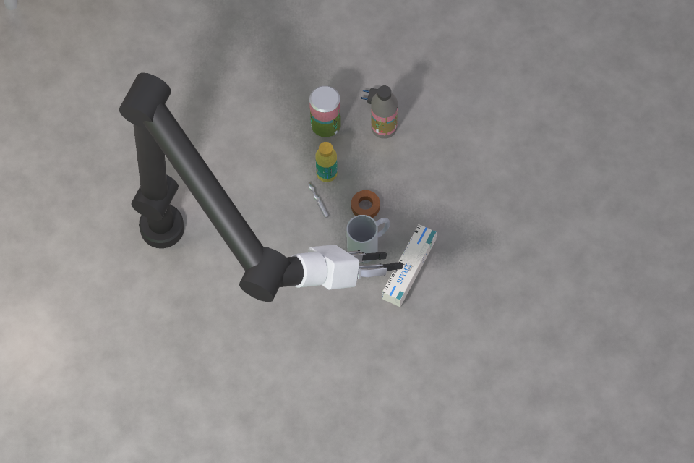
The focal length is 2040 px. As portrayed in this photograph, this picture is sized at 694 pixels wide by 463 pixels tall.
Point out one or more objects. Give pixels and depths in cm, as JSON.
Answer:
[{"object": "bottle", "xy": [326, 162], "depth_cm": 437.0}]

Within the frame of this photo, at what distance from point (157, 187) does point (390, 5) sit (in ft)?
2.632

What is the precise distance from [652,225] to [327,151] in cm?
71.7

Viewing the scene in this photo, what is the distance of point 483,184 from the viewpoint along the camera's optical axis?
4439 mm

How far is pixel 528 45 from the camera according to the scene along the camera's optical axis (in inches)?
180.67

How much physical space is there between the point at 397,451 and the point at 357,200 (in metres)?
0.570

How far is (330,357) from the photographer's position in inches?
168.08

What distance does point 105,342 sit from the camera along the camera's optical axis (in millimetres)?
4291

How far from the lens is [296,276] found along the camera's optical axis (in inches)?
152.44

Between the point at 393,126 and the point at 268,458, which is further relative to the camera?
the point at 393,126

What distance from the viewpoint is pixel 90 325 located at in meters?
4.309

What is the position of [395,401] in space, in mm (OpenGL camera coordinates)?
(101, -352, -4225)

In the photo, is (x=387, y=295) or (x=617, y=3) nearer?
(x=387, y=295)

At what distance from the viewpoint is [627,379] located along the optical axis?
424.0 centimetres

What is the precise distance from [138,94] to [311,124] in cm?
72.0

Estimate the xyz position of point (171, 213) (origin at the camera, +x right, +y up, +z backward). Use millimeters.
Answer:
(-371, 39, -4329)

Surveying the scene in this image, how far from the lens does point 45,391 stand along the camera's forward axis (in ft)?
13.927
